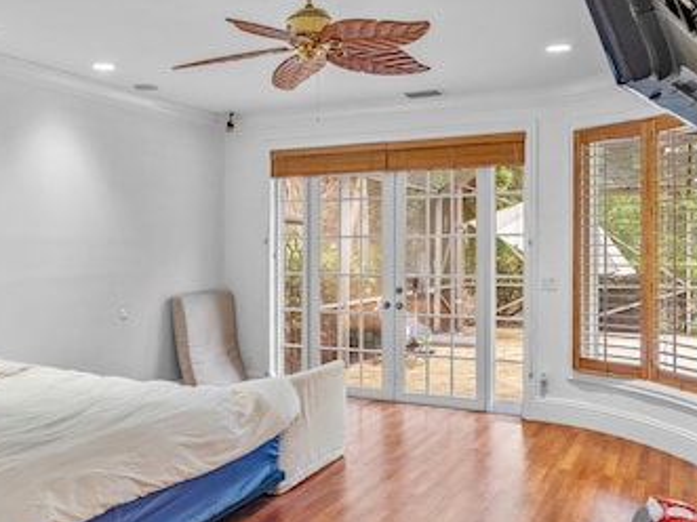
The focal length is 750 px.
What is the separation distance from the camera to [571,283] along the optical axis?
19.2ft

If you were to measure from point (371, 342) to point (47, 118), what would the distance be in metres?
3.31

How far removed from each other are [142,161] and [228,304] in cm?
162

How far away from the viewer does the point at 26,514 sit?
99.7 inches

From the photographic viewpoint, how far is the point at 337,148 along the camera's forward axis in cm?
664

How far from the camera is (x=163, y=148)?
6210 millimetres

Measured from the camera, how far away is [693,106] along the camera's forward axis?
1.66 meters

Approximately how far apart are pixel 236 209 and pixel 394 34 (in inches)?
165

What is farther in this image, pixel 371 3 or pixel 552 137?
pixel 552 137

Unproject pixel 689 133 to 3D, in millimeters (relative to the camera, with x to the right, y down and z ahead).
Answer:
(2098, -800, 4877)

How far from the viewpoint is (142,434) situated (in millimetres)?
3212

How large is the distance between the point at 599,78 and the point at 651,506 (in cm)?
390

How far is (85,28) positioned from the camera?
397cm

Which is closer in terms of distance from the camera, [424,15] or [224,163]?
[424,15]

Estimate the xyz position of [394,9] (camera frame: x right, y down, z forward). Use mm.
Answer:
(227, -1270, 3780)

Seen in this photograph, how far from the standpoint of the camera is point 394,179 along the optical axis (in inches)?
259

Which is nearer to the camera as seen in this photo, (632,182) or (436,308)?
(632,182)

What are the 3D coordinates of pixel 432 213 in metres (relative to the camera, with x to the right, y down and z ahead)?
(0.70, -0.41, 6.47)

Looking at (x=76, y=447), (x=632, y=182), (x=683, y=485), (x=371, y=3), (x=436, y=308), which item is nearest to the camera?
(x=76, y=447)

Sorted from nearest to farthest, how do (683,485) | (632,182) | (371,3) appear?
(371,3) → (683,485) → (632,182)

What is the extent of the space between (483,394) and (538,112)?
2.28 meters

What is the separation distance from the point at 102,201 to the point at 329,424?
2.43m

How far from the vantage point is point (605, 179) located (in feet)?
18.3
